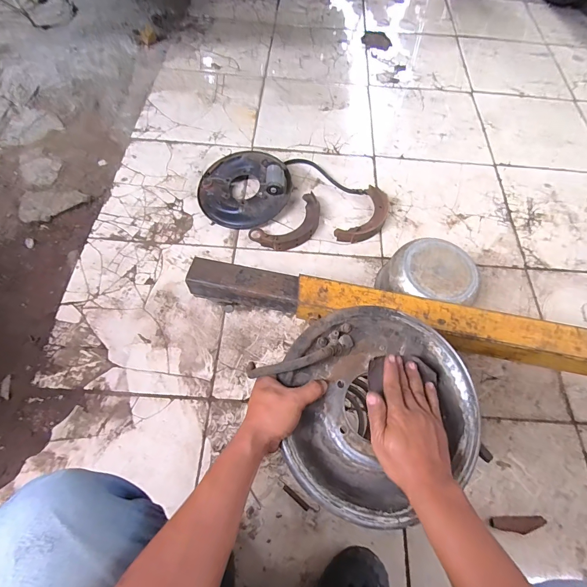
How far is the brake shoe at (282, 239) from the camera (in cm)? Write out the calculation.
Opposite edges: (250, 239), (315, 196)
Real span across the line of sight ≈ 22.2 cm
Span in pixels = √((315 − 250)² + (239 − 196)²) = 78 px
Focal length ≈ 340 px
Depth = focal length × real span / span in pixels = 340 × 22.2 / 78 = 96.8 cm
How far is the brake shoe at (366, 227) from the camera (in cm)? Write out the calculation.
Opposite edges: (382, 191), (342, 242)
Real span across the line of sight ≈ 18.5 cm
Span in pixels = √((382 − 342)² + (242 − 191)²) = 65 px
Depth = focal length × real span / span in pixels = 340 × 18.5 / 65 = 96.8 cm
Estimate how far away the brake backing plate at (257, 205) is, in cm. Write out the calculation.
Opposite edges: (197, 190), (291, 190)
Real span across the line of sight ≈ 27.6 cm
Span in pixels = 291 − 197 = 94 px
Depth = focal length × real span / span in pixels = 340 × 27.6 / 94 = 99.8 cm
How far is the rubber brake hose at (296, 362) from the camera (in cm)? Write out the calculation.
Opposite edges: (246, 372), (343, 350)
Real span across the line of sight ≈ 12.9 cm
Span in pixels = √((343 − 246)² + (372 − 350)²) = 99 px
Depth = focal length × real span / span in pixels = 340 × 12.9 / 99 = 44.3 cm
